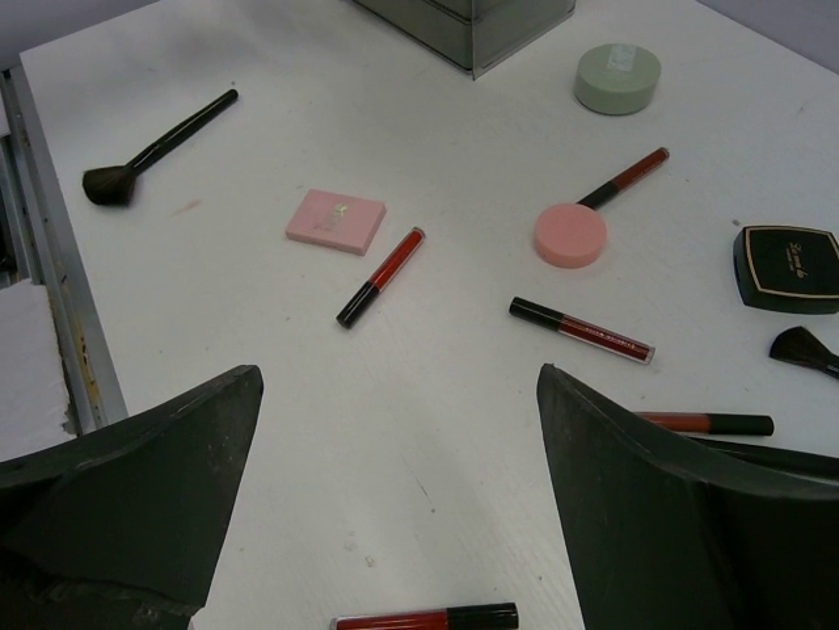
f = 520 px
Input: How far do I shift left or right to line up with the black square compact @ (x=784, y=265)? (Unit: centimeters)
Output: 27 right
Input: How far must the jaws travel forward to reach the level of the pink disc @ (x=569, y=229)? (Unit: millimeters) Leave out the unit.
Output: 231
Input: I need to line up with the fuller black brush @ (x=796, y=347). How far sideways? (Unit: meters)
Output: 0.26 right
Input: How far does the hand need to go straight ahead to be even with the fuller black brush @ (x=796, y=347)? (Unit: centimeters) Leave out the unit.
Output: 12
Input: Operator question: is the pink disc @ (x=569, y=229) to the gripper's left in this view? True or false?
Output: false
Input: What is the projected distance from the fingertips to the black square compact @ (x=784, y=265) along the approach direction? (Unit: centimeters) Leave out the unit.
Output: 18
